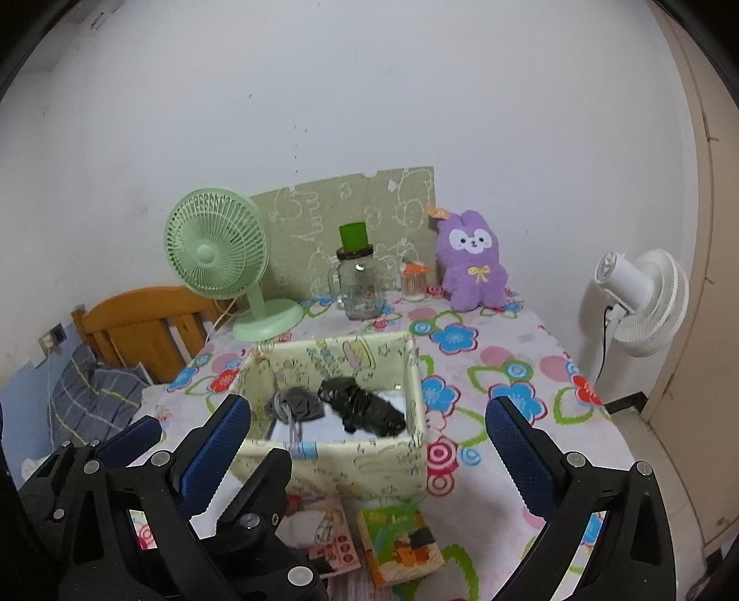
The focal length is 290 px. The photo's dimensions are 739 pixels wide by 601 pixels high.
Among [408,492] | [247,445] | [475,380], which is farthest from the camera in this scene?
[475,380]

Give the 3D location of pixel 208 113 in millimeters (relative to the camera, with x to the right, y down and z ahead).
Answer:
(-394, -502, 488)

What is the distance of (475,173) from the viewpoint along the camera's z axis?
549 mm

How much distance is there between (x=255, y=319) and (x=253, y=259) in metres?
0.185

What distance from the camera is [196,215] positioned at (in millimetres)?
401

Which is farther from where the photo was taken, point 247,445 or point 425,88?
point 425,88

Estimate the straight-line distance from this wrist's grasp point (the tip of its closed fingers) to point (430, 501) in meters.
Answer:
0.181

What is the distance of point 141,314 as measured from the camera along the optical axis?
735 millimetres

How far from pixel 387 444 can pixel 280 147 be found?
0.630 meters

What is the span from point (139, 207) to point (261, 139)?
0.448 metres

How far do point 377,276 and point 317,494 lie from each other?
40.8cm

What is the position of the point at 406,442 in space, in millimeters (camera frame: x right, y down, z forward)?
(28, 91, 192)

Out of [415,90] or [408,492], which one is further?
[415,90]

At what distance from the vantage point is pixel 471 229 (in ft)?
1.797

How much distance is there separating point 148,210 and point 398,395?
2.730 feet

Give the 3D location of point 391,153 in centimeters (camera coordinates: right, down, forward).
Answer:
(5.3, -35.4, 54.3)

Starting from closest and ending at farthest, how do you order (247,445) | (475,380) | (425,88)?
(247,445), (475,380), (425,88)

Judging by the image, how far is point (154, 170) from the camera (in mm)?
550

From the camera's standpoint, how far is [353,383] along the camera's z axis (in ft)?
1.074

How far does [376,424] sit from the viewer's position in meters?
0.288

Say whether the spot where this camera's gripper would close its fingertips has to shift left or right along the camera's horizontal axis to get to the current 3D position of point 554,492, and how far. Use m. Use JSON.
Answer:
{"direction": "right", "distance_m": 0.050}

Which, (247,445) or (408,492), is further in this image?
(408,492)

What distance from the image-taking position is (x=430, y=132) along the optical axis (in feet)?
1.686

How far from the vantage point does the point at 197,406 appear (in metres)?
0.391

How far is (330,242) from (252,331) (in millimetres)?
269

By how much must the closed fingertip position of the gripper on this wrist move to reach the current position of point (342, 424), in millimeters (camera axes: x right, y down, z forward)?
(-32, 92, 195)

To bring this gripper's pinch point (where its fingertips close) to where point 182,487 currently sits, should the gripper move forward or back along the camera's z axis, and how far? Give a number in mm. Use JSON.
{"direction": "back", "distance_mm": 73}
